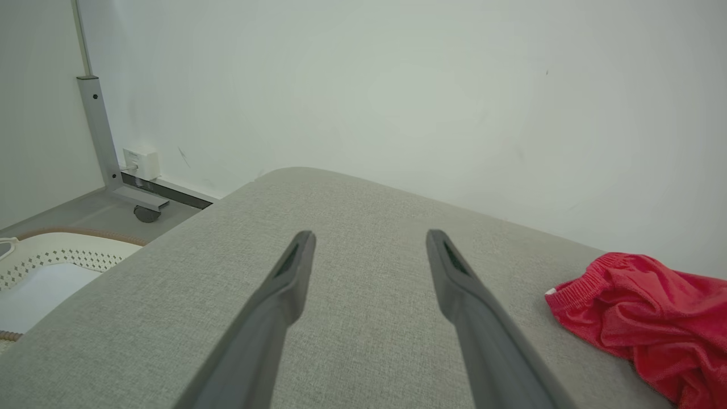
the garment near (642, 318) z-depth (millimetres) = 199
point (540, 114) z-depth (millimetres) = 544
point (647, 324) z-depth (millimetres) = 197
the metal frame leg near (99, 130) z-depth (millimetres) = 717
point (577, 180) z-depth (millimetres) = 578
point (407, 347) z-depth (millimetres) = 208
